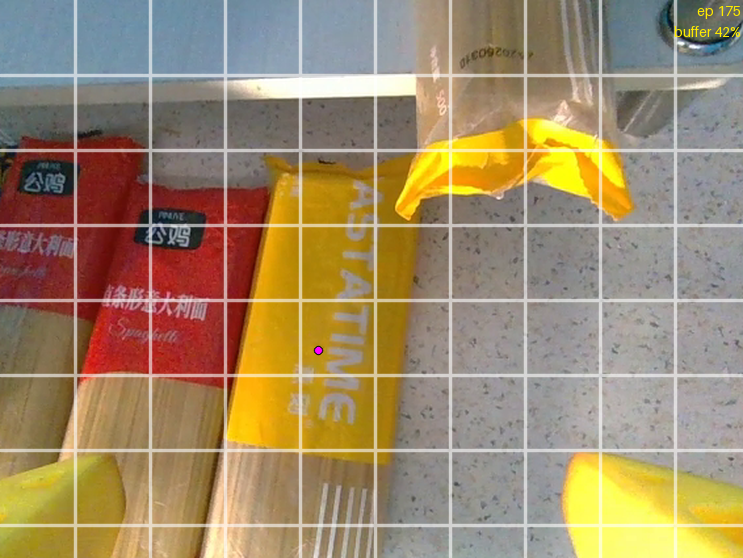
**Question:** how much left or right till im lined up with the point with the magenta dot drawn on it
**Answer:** Left 0.9 cm.

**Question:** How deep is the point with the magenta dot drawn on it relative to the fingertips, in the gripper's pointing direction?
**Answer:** 12.7 cm.

